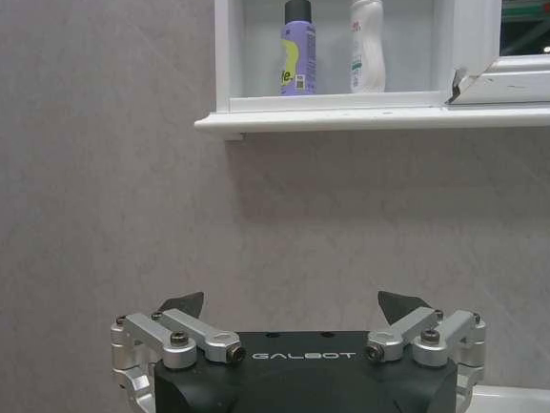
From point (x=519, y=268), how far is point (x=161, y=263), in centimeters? The distance is about 53.4 centimeters.
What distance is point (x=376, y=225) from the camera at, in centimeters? That's 55.0 centimeters.
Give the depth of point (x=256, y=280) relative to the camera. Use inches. Approximately 23.0 inches.
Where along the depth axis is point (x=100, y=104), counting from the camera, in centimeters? 60.1 centimeters.
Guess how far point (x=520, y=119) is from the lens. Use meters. About 0.410 meters from the camera.
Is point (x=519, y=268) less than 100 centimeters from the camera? Yes
